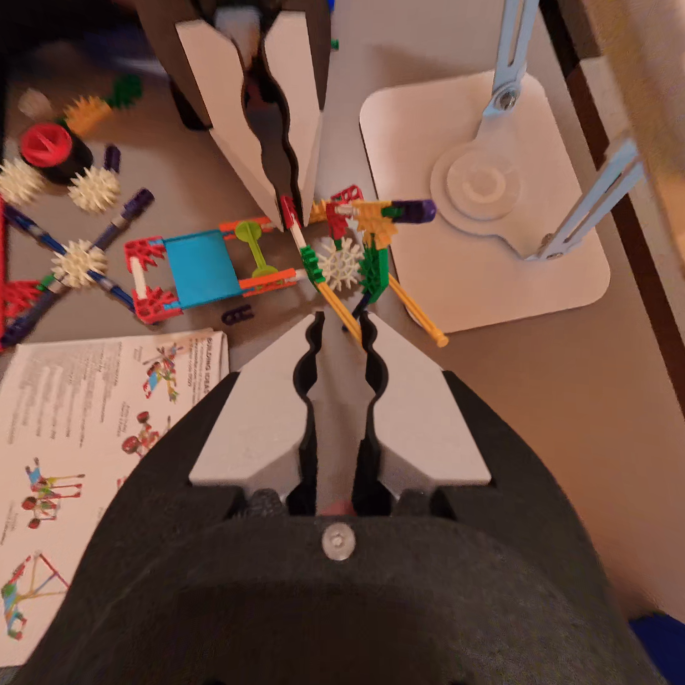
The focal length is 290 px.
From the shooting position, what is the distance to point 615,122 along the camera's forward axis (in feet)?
0.844

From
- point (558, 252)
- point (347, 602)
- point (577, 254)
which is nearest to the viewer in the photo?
point (347, 602)

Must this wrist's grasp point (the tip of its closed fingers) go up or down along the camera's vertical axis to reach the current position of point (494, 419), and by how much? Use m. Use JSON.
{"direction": "down", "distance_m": 0.036}

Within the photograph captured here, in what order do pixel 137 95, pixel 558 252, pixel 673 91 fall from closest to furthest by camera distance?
pixel 673 91, pixel 558 252, pixel 137 95

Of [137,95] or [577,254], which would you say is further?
[137,95]

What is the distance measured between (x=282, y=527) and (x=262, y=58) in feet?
0.689

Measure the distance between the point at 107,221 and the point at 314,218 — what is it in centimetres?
17.2

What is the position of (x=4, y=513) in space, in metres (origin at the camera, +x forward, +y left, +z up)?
(0.177, 0.208, -0.105)

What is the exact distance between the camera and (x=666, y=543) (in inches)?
7.97

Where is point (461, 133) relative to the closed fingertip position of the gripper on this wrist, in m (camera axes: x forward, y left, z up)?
(0.099, -0.104, 0.168)

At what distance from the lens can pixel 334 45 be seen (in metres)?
0.264

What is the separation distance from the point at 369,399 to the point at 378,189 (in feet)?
0.572

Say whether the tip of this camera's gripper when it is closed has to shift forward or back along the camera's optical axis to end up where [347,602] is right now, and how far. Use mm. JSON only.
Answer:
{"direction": "back", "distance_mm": 110}

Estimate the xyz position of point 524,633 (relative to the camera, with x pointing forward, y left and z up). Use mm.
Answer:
(40, -25, -41)

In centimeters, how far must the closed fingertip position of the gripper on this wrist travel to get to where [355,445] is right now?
10.9

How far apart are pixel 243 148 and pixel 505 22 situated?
0.191 meters

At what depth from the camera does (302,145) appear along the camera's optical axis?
0.171m

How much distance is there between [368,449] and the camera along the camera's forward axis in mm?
208

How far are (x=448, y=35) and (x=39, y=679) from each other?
0.432 metres

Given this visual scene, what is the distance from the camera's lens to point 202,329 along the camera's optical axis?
219 mm

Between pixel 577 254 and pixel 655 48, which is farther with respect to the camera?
pixel 577 254

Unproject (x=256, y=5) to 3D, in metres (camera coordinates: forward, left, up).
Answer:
(0.148, 0.044, 0.173)

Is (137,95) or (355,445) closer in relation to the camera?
(355,445)

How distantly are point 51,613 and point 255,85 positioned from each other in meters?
0.380

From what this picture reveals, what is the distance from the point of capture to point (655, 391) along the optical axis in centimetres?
21.9

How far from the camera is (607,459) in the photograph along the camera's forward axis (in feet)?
0.693

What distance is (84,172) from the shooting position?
0.796 ft
